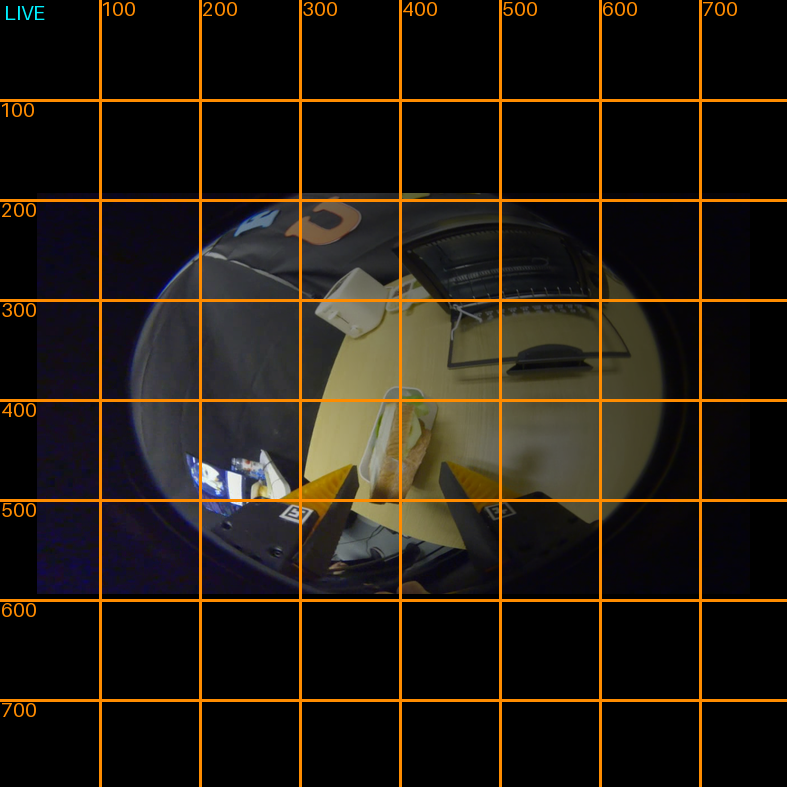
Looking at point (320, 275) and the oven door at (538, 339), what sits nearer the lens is the oven door at (538, 339).
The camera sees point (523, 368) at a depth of 19.6 cm.
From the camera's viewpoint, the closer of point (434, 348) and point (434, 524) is point (434, 524).
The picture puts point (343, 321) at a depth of 40.7 cm.
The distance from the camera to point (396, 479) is 13.7 cm.
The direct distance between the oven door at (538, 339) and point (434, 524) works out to 36.4 cm.
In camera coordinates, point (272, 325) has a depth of 60.2 cm.
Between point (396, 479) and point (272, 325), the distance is 86.4 cm.
